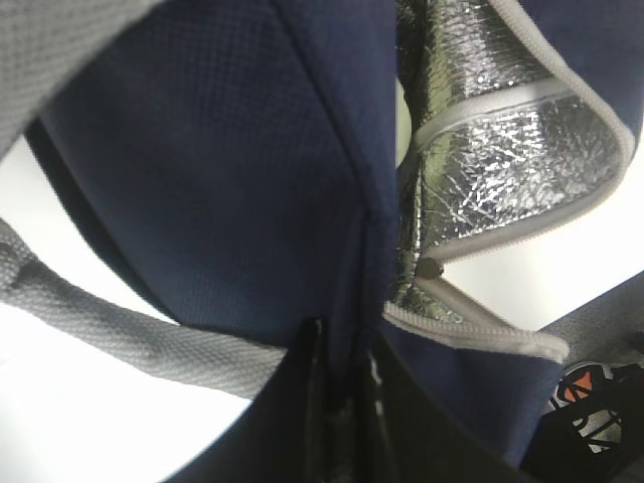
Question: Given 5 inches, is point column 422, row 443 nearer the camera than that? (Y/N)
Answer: Y

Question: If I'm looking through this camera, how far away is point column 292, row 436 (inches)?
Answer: 2.8

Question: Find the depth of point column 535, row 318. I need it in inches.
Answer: 16.3

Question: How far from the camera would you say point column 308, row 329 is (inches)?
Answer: 4.3

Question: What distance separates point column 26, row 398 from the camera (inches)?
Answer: 11.9

